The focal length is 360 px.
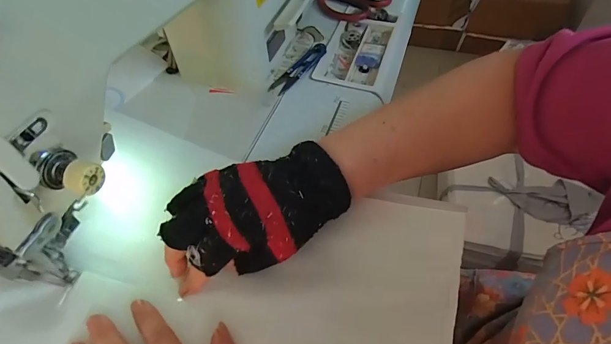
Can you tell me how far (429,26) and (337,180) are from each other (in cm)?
162.7

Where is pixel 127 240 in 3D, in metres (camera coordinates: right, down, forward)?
(-0.155, 0.060, 0.317)

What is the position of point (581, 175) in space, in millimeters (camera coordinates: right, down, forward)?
(221, 3, 291)

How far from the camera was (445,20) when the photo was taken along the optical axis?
1.638 metres

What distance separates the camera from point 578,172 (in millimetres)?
290

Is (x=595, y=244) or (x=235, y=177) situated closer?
(x=595, y=244)

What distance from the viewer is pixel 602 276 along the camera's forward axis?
0.201 m

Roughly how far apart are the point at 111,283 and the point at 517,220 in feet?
3.265

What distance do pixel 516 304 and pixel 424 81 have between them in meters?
1.427

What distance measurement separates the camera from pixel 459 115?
324 millimetres

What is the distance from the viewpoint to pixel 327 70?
1.583 feet

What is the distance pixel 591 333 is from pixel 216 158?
1.020ft

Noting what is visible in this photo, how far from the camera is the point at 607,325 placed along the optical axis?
0.616ft

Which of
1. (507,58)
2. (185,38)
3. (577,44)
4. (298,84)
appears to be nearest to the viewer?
(577,44)

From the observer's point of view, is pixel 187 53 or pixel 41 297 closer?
pixel 41 297

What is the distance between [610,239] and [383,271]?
0.143 m

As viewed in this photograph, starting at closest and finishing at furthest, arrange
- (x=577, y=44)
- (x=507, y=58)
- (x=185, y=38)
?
(x=577, y=44), (x=507, y=58), (x=185, y=38)

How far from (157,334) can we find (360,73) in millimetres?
379

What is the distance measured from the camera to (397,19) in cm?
53.9

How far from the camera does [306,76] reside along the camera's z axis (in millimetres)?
462

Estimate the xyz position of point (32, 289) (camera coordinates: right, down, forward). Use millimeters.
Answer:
(-216, 93, 288)

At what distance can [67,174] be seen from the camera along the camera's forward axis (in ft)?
0.670

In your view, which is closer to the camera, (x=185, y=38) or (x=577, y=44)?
(x=577, y=44)
